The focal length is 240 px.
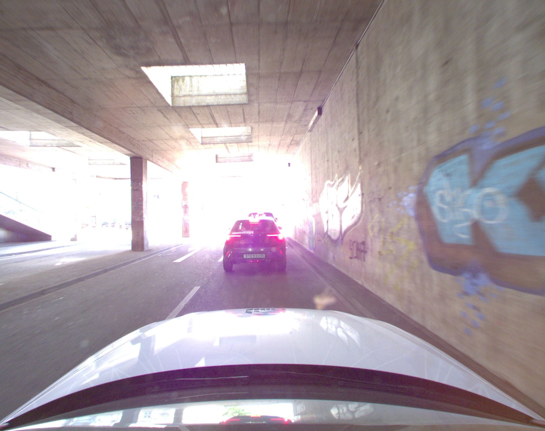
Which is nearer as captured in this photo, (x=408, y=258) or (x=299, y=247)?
(x=408, y=258)

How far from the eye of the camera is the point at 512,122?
2.06 m

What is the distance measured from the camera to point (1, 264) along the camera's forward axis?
8698 millimetres

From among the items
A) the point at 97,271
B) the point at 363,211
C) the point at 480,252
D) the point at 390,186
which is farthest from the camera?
the point at 97,271

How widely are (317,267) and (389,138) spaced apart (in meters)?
4.15

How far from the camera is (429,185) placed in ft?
10.0

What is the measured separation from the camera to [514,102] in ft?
6.73

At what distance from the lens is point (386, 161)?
158 inches

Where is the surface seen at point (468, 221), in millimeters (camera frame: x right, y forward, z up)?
(1933, 2510, -62)

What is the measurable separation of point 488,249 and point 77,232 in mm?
21979

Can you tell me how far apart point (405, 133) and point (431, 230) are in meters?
1.39

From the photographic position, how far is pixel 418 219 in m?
3.27

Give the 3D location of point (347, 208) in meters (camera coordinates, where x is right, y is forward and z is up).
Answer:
(1.76, 5.86, 0.15)

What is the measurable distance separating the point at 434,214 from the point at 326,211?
180 inches

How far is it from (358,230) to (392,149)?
6.21ft

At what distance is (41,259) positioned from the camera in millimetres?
9489

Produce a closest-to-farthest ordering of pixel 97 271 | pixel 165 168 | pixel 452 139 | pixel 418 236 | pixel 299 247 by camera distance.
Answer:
pixel 452 139 → pixel 418 236 → pixel 97 271 → pixel 299 247 → pixel 165 168

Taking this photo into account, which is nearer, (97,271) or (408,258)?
(408,258)

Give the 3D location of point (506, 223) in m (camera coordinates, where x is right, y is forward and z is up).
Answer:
(1.96, 2.14, -0.07)

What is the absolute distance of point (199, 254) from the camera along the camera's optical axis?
997cm

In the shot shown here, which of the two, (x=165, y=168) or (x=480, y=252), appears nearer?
(x=480, y=252)

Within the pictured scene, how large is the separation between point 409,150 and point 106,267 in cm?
803

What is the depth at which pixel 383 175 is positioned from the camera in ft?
13.5
